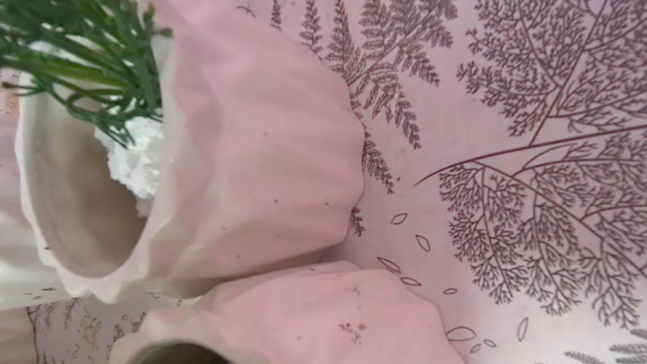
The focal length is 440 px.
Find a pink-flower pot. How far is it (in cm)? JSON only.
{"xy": [260, 162], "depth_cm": 12.2}
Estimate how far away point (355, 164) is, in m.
0.162
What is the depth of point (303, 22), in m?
0.179
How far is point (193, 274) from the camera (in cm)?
12.0
